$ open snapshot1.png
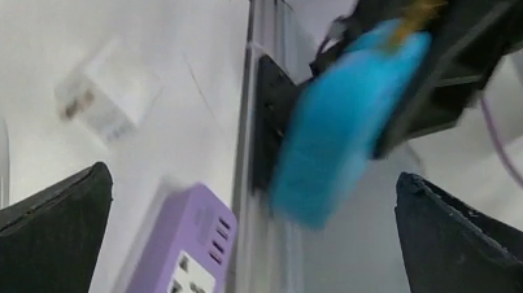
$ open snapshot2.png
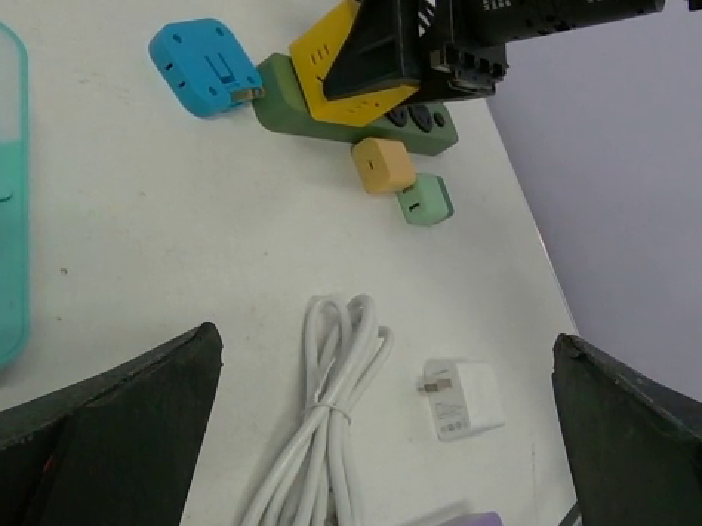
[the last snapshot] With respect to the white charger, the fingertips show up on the left side of the frame.
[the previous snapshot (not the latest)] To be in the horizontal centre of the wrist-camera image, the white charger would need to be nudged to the right.
